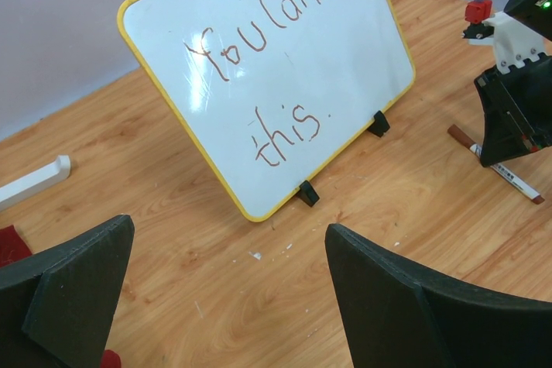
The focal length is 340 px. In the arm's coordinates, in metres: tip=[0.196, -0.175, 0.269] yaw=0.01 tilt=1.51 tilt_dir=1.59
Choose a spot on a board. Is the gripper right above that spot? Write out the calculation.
Board: pixel (277, 71)
Where the gripper would land: (273, 346)
Gap right in the picture: about 0.032 m
Gap up in the picture: about 0.270 m
Picture right, in the arm's axes = (cos(yaw), sin(yaw)) = (cos(0.01), sin(0.01)) = (1.000, 0.010)
Picture up, in the arm's axes = (-sin(yaw), cos(yaw)) = (-0.010, 1.000)
Move = gap right * picture right + gap up * picture up = 0.032 * (1.000, 0.010) + 0.270 * (-0.010, 1.000) = (0.029, 0.270) m
Goal = tip + move = (0.196, -0.175) + (0.029, 0.270) = (0.225, 0.095) m
Distance to move = sqrt(0.029^2 + 0.270^2) = 0.272 m
Lined up (within 0.02 m)? 0.272 >= 0.02, so no
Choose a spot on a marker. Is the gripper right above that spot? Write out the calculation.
Marker: pixel (457, 133)
Where the gripper would land: (273, 346)
Gap right in the picture: about 0.267 m
Gap up in the picture: about 0.258 m
Picture right, in the arm's axes = (cos(yaw), sin(yaw)) = (cos(0.01), sin(0.01)) = (1.000, 0.010)
Picture up, in the arm's axes = (-sin(yaw), cos(yaw)) = (-0.010, 1.000)
Move = gap right * picture right + gap up * picture up = 0.267 * (1.000, 0.010) + 0.258 * (-0.010, 1.000) = (0.264, 0.261) m
Goal = tip + move = (0.196, -0.175) + (0.264, 0.261) = (0.460, 0.086) m
Distance to move = sqrt(0.264^2 + 0.261^2) = 0.371 m
Lined up (within 0.02 m)? 0.371 >= 0.02, so no
